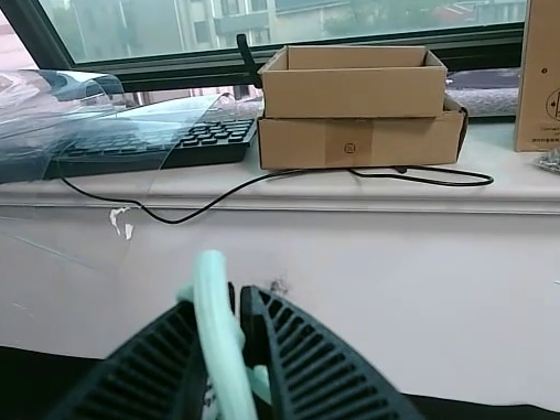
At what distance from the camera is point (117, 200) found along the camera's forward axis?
1.747ft

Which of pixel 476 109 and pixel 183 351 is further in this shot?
pixel 476 109

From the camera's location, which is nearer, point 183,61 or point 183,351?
point 183,351

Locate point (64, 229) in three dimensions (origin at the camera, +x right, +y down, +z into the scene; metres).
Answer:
(-0.258, 0.024, 0.590)

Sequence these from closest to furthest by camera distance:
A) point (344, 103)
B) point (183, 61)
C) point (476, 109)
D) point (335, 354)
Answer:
point (335, 354), point (344, 103), point (476, 109), point (183, 61)

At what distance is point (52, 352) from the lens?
703 mm

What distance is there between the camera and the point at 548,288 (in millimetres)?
459

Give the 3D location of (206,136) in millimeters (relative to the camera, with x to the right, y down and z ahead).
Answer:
(-78, -79, 532)

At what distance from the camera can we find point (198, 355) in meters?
0.105

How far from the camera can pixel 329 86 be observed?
1.363 feet

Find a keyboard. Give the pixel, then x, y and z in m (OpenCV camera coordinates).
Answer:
(158, 141), at (-0.133, -0.075, 0.541)

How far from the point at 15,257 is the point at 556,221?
607 millimetres

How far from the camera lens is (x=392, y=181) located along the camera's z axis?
448 mm

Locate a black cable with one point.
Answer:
[230,192]

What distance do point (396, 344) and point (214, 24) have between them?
22.54 inches

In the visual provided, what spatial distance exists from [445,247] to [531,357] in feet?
0.469

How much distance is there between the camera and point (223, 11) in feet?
2.630

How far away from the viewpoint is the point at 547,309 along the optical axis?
46.9 centimetres

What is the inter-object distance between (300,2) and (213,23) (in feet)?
0.487
